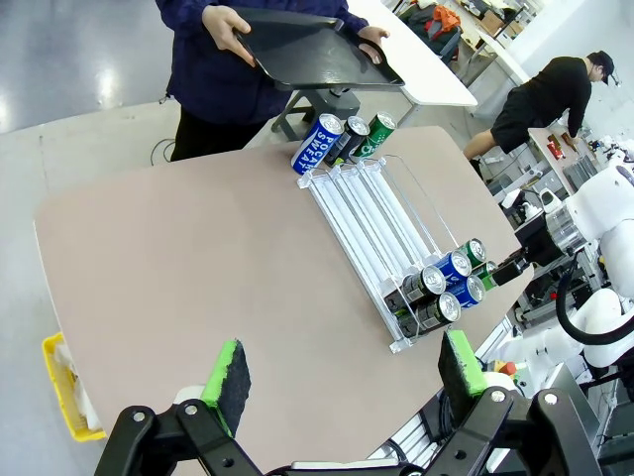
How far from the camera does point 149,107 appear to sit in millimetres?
1711

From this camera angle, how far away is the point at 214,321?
20.01 inches

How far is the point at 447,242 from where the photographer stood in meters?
0.847

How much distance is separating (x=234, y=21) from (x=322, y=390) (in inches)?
25.91

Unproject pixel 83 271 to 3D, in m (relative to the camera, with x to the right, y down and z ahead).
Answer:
(-0.337, 0.042, 0.443)

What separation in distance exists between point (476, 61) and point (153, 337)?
3789 mm

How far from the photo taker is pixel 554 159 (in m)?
1.852

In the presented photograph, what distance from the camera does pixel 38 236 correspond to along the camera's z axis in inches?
16.74

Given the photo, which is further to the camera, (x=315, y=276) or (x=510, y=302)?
(x=510, y=302)

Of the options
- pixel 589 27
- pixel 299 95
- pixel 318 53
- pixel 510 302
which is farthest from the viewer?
pixel 589 27

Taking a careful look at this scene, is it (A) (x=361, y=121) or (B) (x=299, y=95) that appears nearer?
(A) (x=361, y=121)

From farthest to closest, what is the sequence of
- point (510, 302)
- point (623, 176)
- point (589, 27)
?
point (589, 27), point (510, 302), point (623, 176)

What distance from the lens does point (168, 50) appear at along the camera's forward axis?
1.981 m

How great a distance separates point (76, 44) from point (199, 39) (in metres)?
1.818

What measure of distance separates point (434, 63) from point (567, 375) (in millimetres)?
1456

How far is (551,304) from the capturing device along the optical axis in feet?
7.212

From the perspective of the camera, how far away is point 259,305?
0.553m

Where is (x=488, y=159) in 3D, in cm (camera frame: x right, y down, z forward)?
(164.2, -79.0, 310.1)

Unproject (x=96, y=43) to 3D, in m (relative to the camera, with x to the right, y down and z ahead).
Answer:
(-1.407, -1.270, 1.733)

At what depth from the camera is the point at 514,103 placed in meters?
2.024

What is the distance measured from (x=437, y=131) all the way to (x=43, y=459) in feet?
5.861

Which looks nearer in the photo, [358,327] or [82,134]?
[358,327]

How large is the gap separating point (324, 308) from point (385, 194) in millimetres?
332
